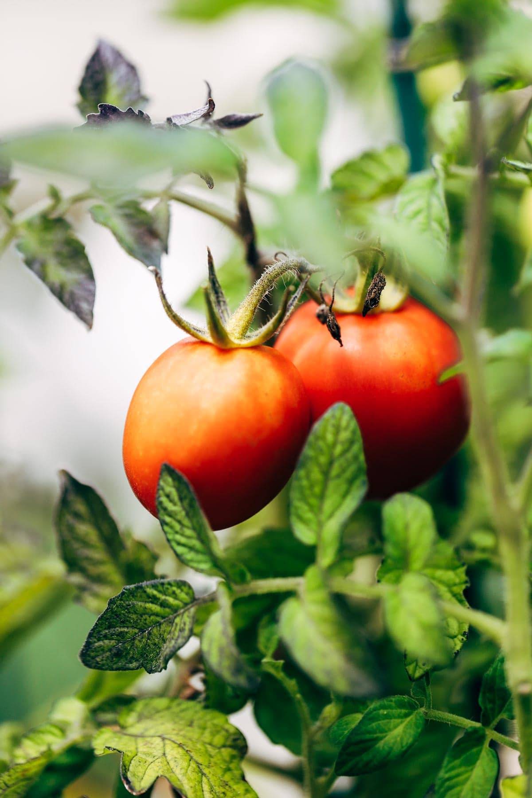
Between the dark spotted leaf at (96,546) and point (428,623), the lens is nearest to point (428,623).
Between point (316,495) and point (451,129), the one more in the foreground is point (316,495).
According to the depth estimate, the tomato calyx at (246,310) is 33.4 cm from the camera.
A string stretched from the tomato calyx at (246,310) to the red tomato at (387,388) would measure 5.2 cm.
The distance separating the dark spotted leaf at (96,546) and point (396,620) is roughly 13.9 cm.
